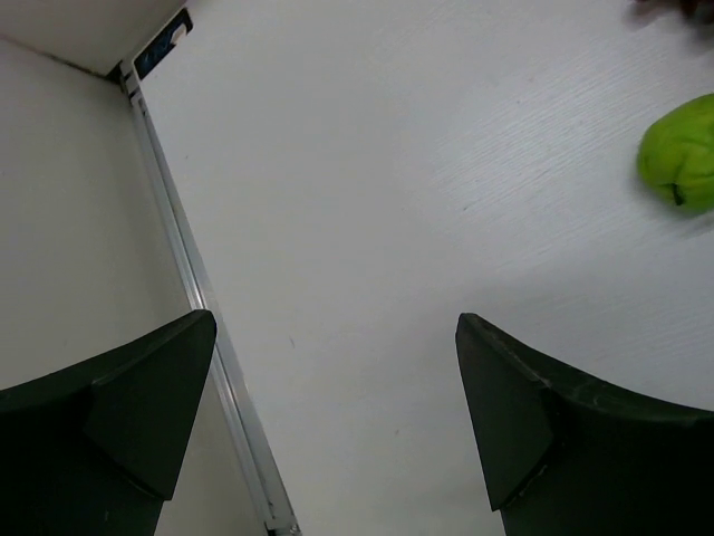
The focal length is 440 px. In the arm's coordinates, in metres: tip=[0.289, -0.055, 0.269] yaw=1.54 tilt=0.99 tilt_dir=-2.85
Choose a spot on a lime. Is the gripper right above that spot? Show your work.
Lime: pixel (681, 151)
Spot straight below the gripper: (471, 299)
Gap right in the picture ~ 0.137 m
Gap up in the picture ~ 0.094 m
Picture right, in the arm's axes = (cos(yaw), sin(yaw)) = (cos(1.54), sin(1.54)) = (0.031, 1.000)
Picture up, in the arm's axes = (-sin(yaw), cos(yaw)) = (-1.000, 0.031)
Move = gap right * picture right + gap up * picture up = 0.137 * (0.031, 1.000) + 0.094 * (-1.000, 0.031) = (-0.090, 0.140) m
New position = tip + move = (0.289, -0.055) + (-0.090, 0.140) = (0.199, 0.085) m
Length of the move = sqrt((-0.090)**2 + 0.140**2) = 0.166 m
Lined up (within 0.02 m)? 0.166 >= 0.02, so no
